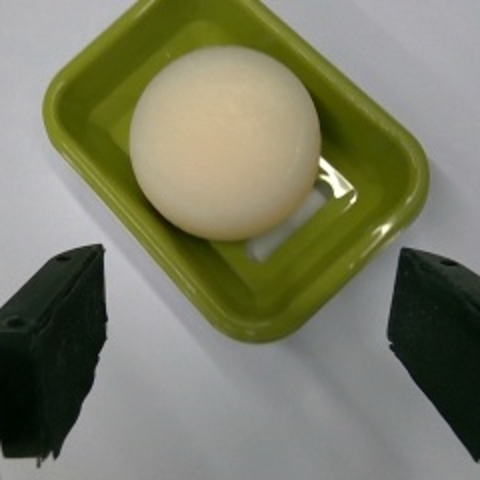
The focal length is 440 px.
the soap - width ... 7.9 cm
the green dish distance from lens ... 15.5 cm
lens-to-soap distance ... 14.1 cm
